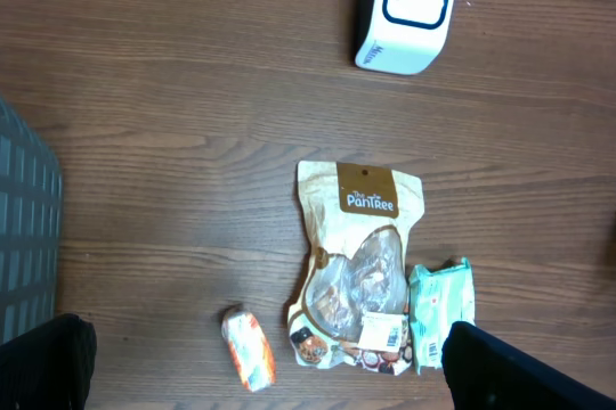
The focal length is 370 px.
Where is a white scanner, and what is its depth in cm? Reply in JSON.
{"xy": [403, 24], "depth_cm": 39.4}
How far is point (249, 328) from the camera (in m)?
0.355
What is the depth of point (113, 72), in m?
0.409
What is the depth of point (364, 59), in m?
0.434
